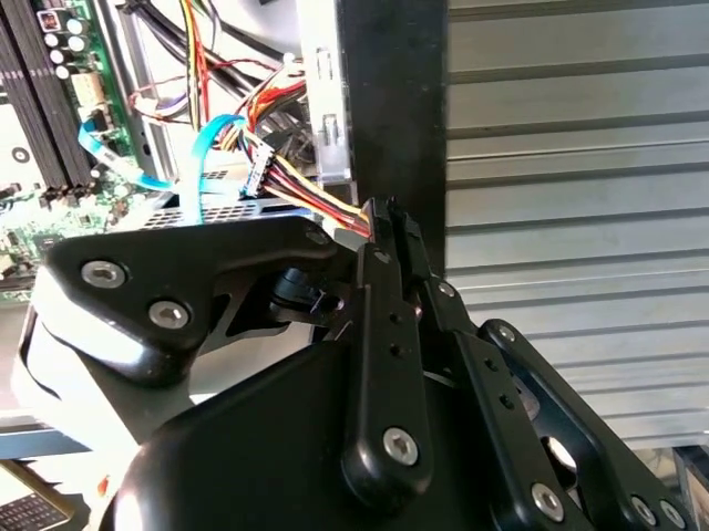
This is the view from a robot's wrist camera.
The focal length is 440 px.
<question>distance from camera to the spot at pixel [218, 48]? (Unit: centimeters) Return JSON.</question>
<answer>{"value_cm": 27.9}</answer>
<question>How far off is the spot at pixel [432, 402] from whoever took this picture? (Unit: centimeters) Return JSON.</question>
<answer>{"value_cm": 8.7}</answer>
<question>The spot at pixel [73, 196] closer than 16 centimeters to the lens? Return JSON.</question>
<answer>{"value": false}</answer>
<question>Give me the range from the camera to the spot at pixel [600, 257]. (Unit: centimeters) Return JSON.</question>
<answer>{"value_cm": 38.9}</answer>
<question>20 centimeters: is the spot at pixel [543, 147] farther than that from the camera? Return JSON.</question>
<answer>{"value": true}</answer>
